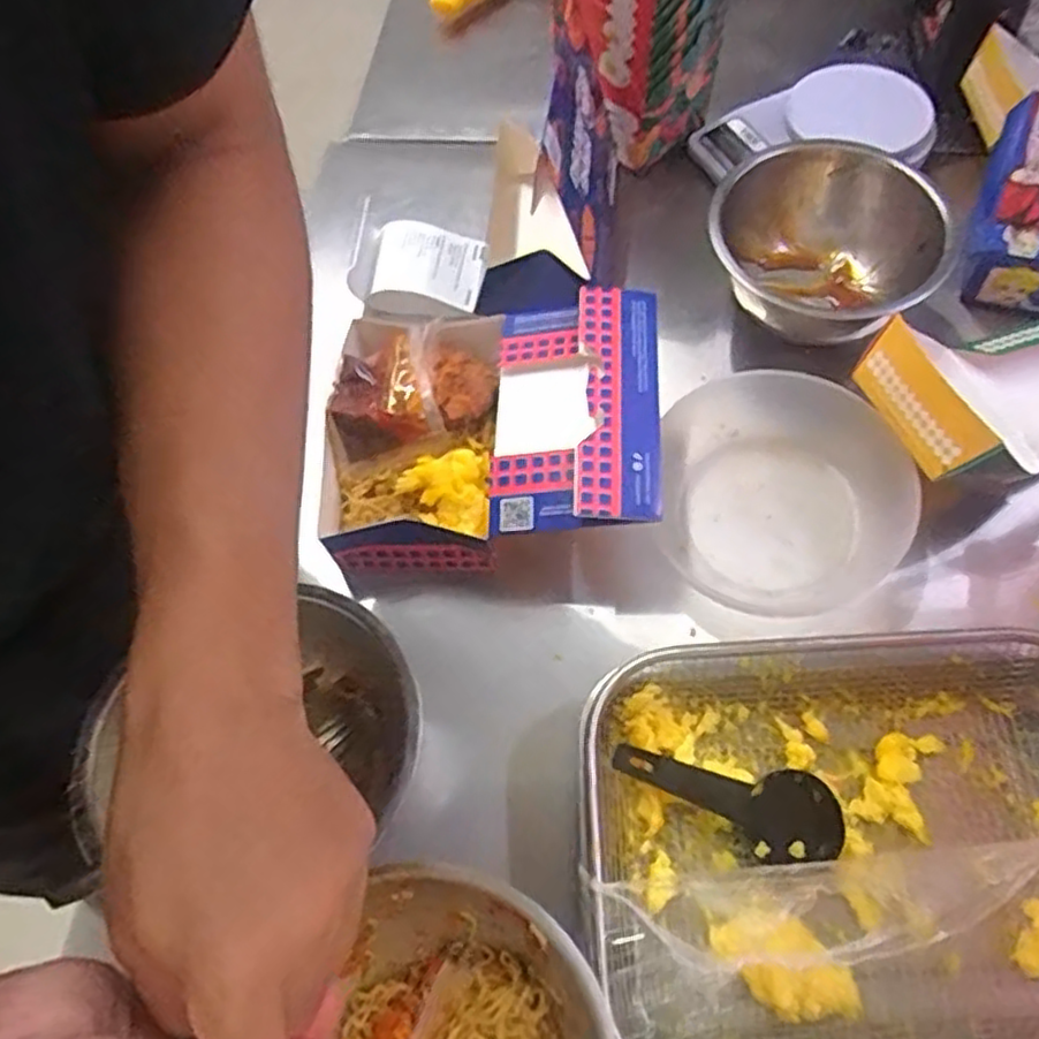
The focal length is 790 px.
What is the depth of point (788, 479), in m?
0.51
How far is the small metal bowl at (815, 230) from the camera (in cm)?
60.0
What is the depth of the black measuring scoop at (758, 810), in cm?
44.1
